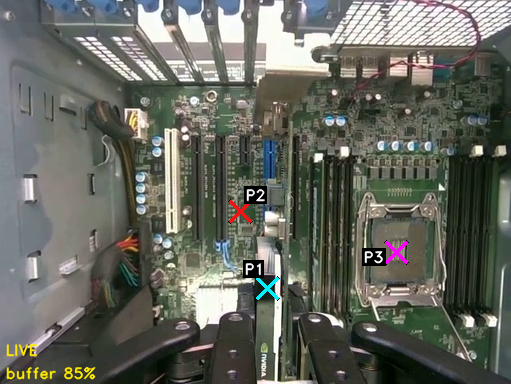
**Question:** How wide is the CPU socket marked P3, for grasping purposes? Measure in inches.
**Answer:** 3.1 in

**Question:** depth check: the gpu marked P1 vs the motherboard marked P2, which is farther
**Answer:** the motherboard

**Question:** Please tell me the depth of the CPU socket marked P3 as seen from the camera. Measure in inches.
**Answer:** 11.0 in

